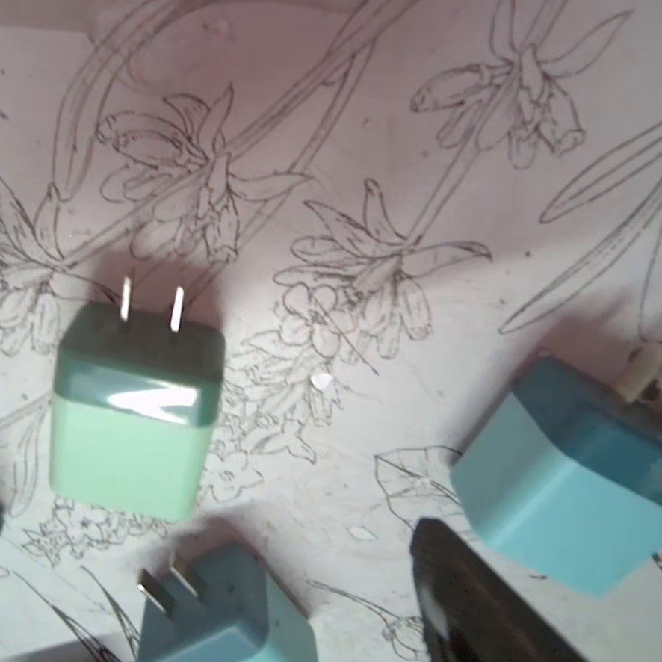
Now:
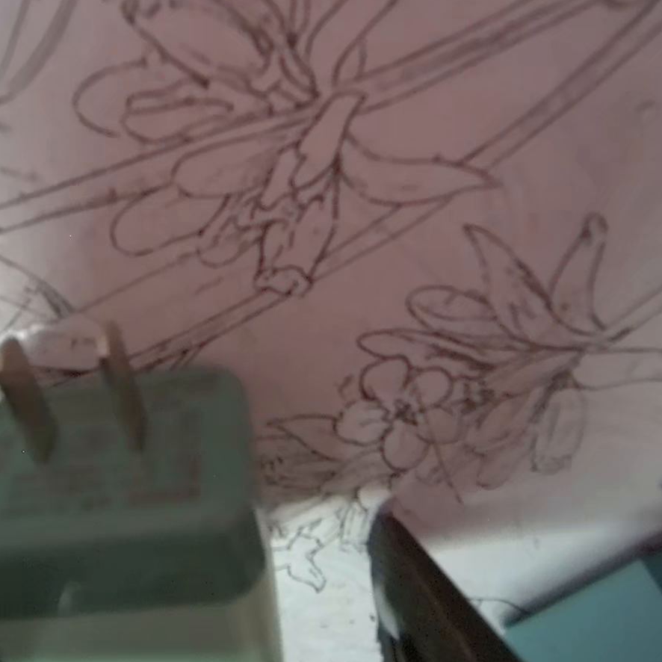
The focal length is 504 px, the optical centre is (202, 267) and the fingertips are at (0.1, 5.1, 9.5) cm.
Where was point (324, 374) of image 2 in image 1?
[262, 304]
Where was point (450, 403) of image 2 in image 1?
[340, 305]
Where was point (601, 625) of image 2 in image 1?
[492, 437]
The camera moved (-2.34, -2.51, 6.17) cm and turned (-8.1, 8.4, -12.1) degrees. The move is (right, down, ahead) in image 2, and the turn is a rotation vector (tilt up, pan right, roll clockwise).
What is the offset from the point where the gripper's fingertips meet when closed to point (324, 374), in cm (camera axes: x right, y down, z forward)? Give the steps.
Match in image 1: (262, 304)
Lens distortion: small
Without the rotation = (262, 304) rotated by (8.1, -8.4, 12.1) degrees = (187, 237)
Disparity in x = 187 - 324 = -137 px
Pixels from centre = 187 - 202 = -15 px
Depth = (focal length * move right - pixels from centre * move ahead) / disparity = (504 * (-2.34) - (-15) * 6.17) / (-137) = (-1179.36 - (-92.55)) / (-137) = -1086.81 / (-137) = 7.9 cm
Right of the camera = (x - centre x) * depth / focal length = (324 - 202) * 7.9 / 504 = 1.9 cm
Down from the camera = (y - centre y) * depth / focal length = (374 - 267) * 7.9 / 504 = 1.7 cm
From the fingertips = (right, down, depth) - fingertips = (1.9, 1.7, 7.9) - (0.1, 5.1, 9.5) = (1.8, -3.4, -1.6) cm
Between the fingers? no
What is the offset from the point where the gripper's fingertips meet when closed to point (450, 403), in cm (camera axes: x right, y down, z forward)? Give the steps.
Match in image 1: (340, 305)
Lens distortion: small
Without the rotation = (340, 305) rotated by (8.1, -8.4, 12.1) degrees = (260, 254)
Disparity in x = 260 - 450 = -190 px
Pixels from centre = 260 - 202 = 58 px
Depth = (focal length * move right - pixels from centre * move ahead) / disparity = (504 * (-2.34) - 58 * 6.17) / (-190) = (-1179.36 - 357.86) / (-190) = -1537.22 / (-190) = 8.1 cm
Right of the camera: about 4.0 cm
Down from the camera: about 2.0 cm
From the fingertips = (right, down, depth) - fingertips = (4.0, 2.0, 8.1) - (0.1, 5.1, 9.5) = (3.9, -3.1, -1.4) cm
Between the fingers? no
